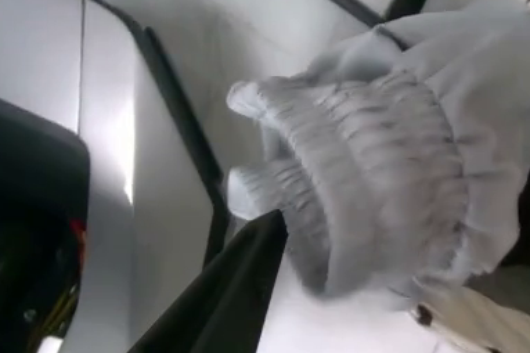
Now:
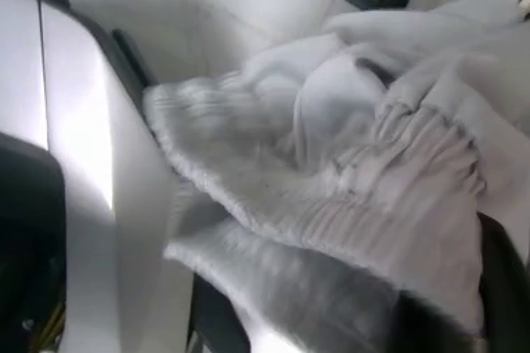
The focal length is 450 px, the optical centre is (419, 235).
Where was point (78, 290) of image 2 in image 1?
[94, 269]
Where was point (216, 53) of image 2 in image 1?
[232, 64]
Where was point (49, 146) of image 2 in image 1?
[79, 130]
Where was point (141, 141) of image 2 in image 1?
[166, 130]
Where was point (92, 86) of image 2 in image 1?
[123, 75]
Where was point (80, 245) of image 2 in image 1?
[100, 225]
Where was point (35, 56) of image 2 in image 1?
[75, 45]
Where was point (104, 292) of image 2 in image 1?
[119, 273]
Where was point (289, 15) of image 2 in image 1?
[303, 30]
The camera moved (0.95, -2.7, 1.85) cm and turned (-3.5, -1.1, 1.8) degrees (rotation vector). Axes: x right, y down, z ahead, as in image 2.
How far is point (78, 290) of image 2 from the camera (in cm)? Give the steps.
Same point in image 1: (94, 269)
Lens distortion: too large to triangulate
Estimated depth ≈ 31.9 cm
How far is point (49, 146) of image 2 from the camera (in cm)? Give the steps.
Same point in image 1: (79, 130)
Lens distortion: too large to triangulate
Estimated depth ≈ 29.4 cm
